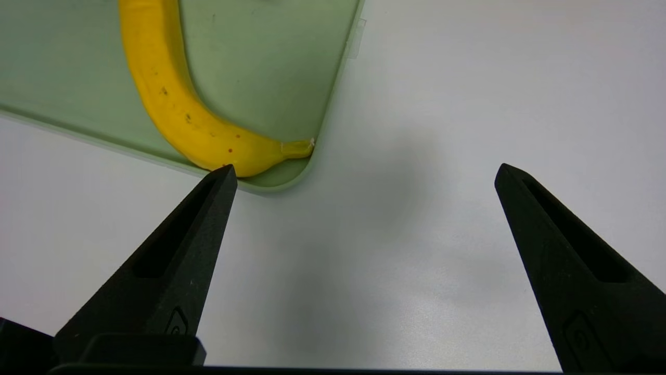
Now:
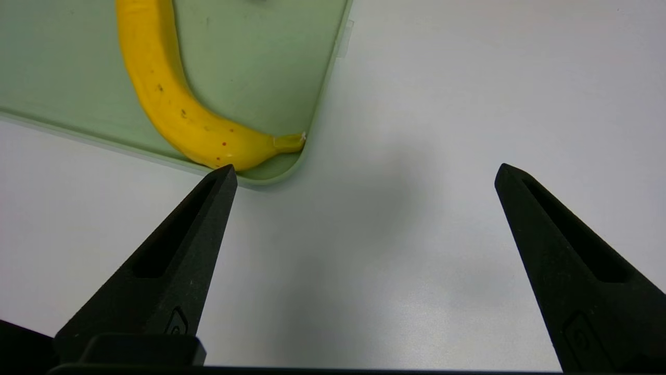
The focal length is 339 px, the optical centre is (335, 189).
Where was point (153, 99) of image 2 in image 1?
[157, 102]
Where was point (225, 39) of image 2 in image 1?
[232, 37]
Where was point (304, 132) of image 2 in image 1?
[313, 138]
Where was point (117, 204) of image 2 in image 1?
[121, 207]
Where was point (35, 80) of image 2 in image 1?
[38, 77]
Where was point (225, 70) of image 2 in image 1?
[231, 70]
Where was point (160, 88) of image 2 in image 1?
[164, 92]
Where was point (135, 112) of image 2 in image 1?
[139, 112]
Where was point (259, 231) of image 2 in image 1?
[265, 238]
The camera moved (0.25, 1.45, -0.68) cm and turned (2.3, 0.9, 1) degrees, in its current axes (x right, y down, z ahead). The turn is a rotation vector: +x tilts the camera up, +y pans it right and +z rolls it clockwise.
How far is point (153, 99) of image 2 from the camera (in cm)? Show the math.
Same point in image 1: (157, 102)
Lens distortion: small
Without the rotation = (157, 102) rotated by (-2.3, -0.9, -1) degrees = (150, 119)
Parallax in y = 119 - 99 = 20 px
Pixels from centre = 119 - 189 = -70 px
Depth = (focal length * move down - pixels from centre * move ahead) / parallax = (339 * 1.45 - (-70) * (-0.68)) / 20 = (491.55 - 47.6) / 20 = 443.95 / 20 = 22.2 cm
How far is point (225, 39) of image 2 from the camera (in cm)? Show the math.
Same point in image 1: (232, 37)
Lens distortion: small
Without the rotation = (232, 37) rotated by (-2.3, -0.9, -1) degrees = (225, 54)
Parallax in y = 54 - 39 = 15 px
Pixels from centre = 54 - 189 = -135 px
Depth = (focal length * move down - pixels from centre * move ahead) / parallax = (339 * 1.45 - (-135) * (-0.68)) / 15 = (491.55 - 91.8) / 15 = 399.75 / 15 = 26.6 cm
